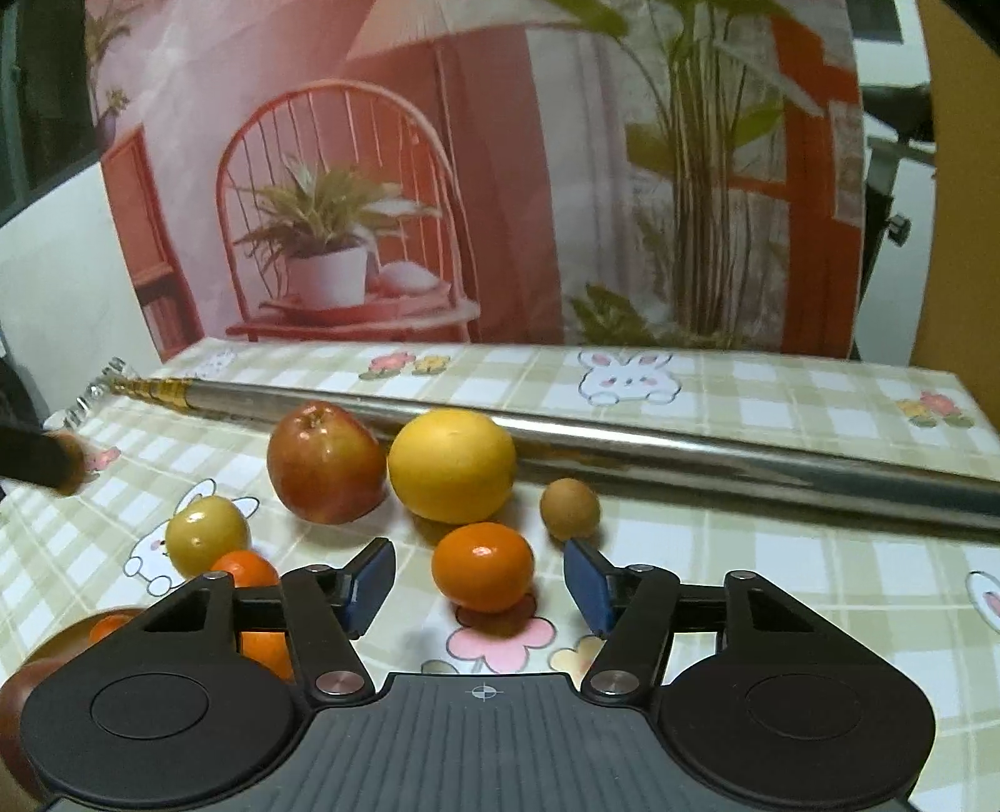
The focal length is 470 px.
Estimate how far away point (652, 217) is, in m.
0.46
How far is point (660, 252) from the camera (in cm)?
47.8
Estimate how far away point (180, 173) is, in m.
0.56
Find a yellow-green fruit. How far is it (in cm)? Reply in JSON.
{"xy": [453, 463], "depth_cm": 19.8}
